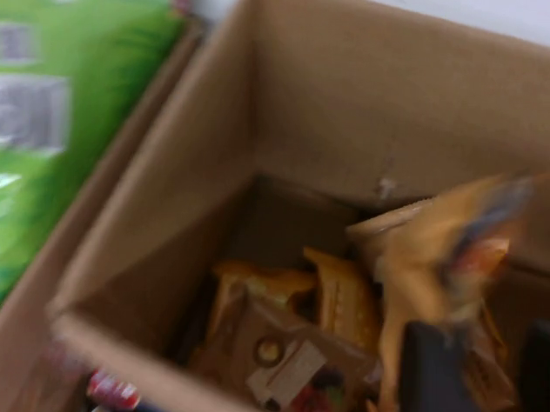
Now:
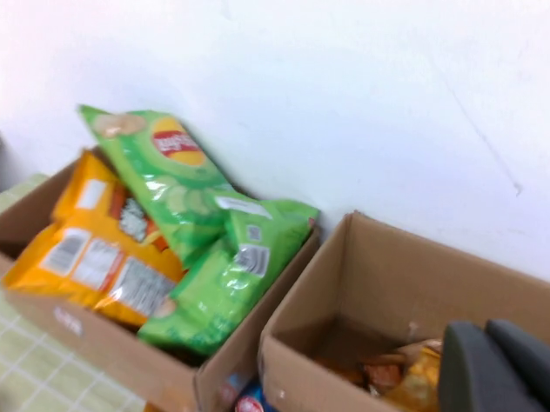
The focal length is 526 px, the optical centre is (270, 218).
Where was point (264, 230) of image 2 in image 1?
[48, 33]
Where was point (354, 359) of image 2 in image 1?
[292, 245]
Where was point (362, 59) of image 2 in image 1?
out of view
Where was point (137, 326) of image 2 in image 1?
out of view
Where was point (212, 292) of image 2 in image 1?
out of view
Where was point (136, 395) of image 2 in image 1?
out of view
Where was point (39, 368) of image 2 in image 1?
out of view
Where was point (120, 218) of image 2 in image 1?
out of view
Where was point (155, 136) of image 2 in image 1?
out of view
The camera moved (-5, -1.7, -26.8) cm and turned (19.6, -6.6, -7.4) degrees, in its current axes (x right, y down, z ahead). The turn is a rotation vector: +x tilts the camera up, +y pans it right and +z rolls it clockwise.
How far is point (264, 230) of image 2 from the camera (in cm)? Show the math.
Match in image 1: (48, 33)
Lens distortion: small
Corrected for the turn = (48, 33) rotated by (-19.6, 6.6, 7.4) degrees = (140, 203)
Parallax in x = 140 - 264 = -124 px
Pixels from centre = 140 - 270 = -130 px
Depth = (focal length · move right - pixels from centre · move ahead) / parallax = (526 · (-5) - (-130) · (-26.8)) / (-124) = (-2630 - 3484) / (-124) = -6114 / (-124) = 49.3 cm
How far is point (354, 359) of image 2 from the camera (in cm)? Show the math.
Match in image 1: (292, 245)
Lens distortion: small
Corrected for the turn = (292, 245) rotated by (-19.6, 6.6, 7.4) degrees = (342, 445)
Parallax in y = 445 - 359 = 86 px
Pixels from centre = 445 - 218 = 227 px
Depth = (focal length · move down - pixels from centre · move ahead) / parallax = (526 · (-1.7) - 227 · (-26.8)) / 86 = (-894.2 - (-6083.6)) / 86 = 5189.4 / 86 = 60.3 cm
